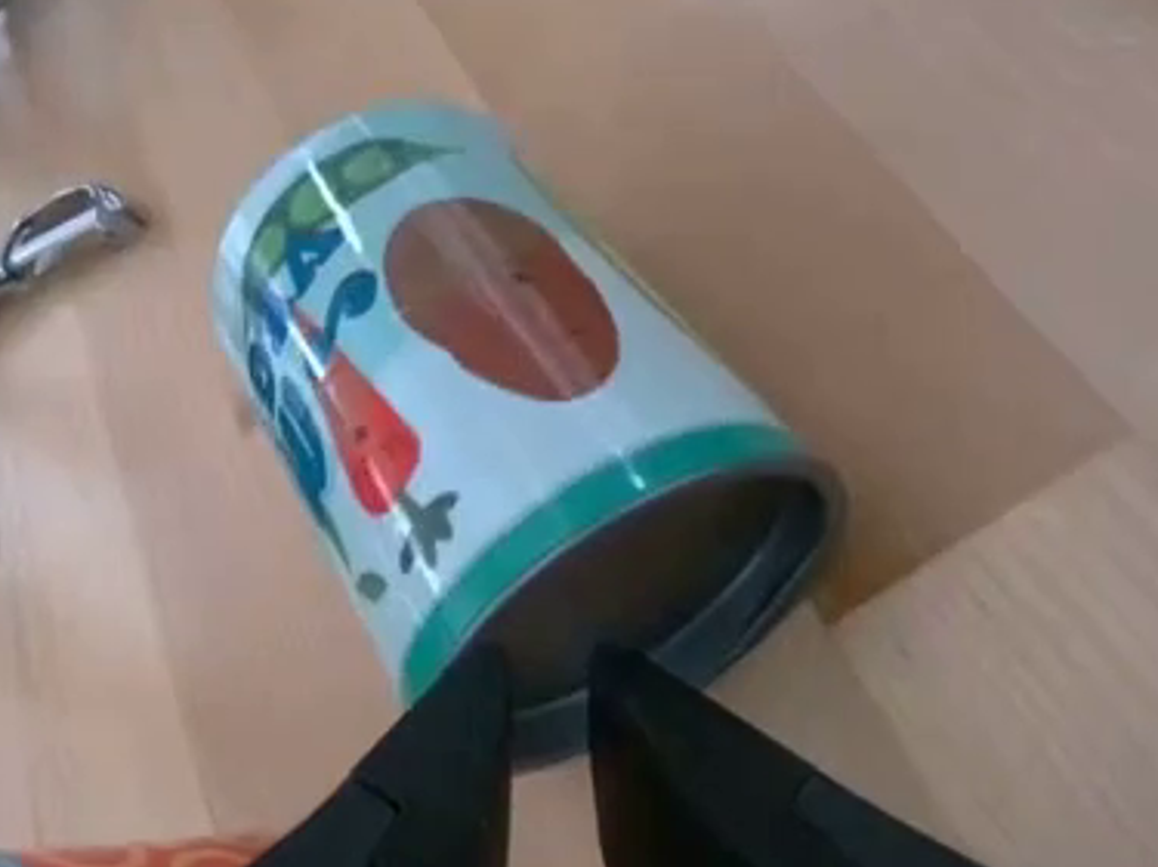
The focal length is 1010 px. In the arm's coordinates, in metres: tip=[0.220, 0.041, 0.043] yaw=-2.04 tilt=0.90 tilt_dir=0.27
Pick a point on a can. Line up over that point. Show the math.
Can: pixel (566, 498)
Going straight down, the gripper lands at: (779, 709)
Gap right in the picture ≈ 0.005 m (measured in the arm's xy plane; from this camera angle, the point appears left of the landing spot)
Gap up in the picture ≈ 0.019 m
Picture right, in the arm's axes = (cos(yaw), sin(yaw)) = (cos(-2.04), sin(-2.04)) = (-0.452, -0.892)
Picture up, in the arm's axes = (-sin(yaw), cos(yaw)) = (0.892, -0.452)
Move = gap right × picture right + gap up × picture up = 0.005 × (-0.452, -0.892) + 0.019 × (0.892, -0.452) = (0.015, -0.013) m
Goal = tip + move = (0.220, 0.041) + (0.015, -0.013) = (0.235, 0.028) m
Length of the move = √(0.015² + (-0.013)²) = 0.01985 m
Already lined up (within 0.02 m)? 0.01985 < 0.02, so yes
